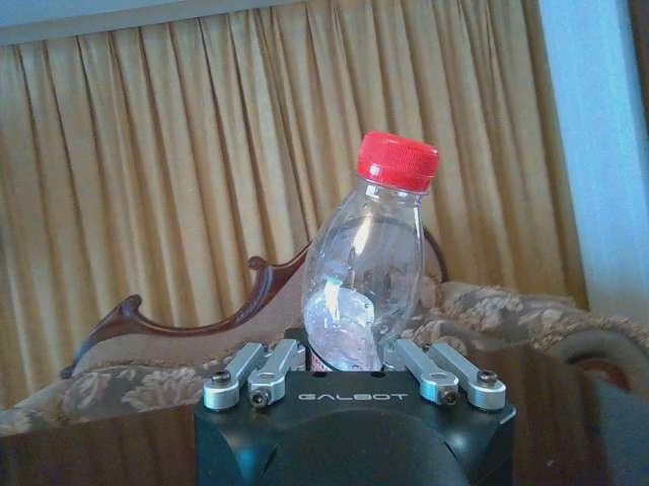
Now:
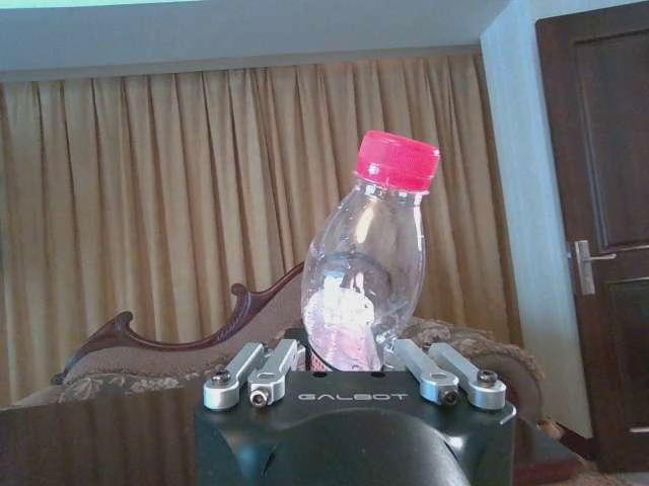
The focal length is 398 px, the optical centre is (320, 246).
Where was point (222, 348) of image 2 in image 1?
[243, 331]
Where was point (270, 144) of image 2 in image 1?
[282, 96]
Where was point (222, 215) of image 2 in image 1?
[234, 181]
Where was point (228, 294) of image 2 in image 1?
[247, 268]
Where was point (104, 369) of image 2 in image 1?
[112, 361]
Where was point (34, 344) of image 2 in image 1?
[47, 333]
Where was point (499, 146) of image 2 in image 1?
[555, 74]
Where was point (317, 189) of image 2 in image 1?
[339, 145]
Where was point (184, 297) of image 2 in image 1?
[199, 274]
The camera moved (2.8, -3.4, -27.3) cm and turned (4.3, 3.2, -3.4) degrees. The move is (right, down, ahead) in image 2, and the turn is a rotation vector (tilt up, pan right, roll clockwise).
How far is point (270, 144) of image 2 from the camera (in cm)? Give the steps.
Same point in image 1: (282, 96)
Lens distortion: small
With the camera's turn undone = (282, 96) rotated by (-4.3, -3.2, 3.4) degrees = (269, 126)
Shift in y = 126 - 144 = -18 px
Pixels from centre = 126 - 246 = -120 px
Depth = (focal length * move down - pixels from centre * move ahead) / shift = (398 * (-3.4) - (-120) * (-27.3)) / (-18) = (-1353.2 - 3276) / (-18) = -4629.2 / (-18) = 257.2 cm
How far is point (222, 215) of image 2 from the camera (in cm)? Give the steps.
Same point in image 1: (234, 181)
Lens distortion: small
With the camera's turn undone = (234, 181) rotated by (-4.3, -3.2, 3.4) degrees = (215, 205)
Shift in y = 205 - 215 = -10 px
Pixels from centre = 205 - 246 = -41 px
Depth = (focal length * move down - pixels from centre * move ahead) / shift = (398 * (-3.4) - (-41) * (-27.3)) / (-10) = (-1353.2 - 1119.3) / (-10) = -2472.5 / (-10) = 247.2 cm
